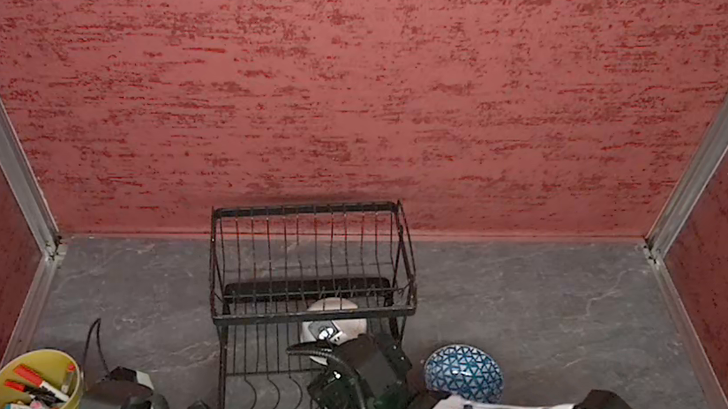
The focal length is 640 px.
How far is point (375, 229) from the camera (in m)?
0.93
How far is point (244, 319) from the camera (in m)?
0.80
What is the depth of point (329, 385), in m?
0.86
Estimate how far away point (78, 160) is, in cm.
113.5
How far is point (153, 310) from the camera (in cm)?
113.3
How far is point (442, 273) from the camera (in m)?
1.21
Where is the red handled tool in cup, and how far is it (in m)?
(38, 390), 0.890 m
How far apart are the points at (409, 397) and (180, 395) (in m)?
0.42
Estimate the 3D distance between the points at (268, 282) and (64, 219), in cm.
44.7
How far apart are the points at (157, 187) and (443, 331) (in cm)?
58.2
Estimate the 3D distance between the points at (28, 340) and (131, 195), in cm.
32.1
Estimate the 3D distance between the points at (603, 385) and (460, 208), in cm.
41.0
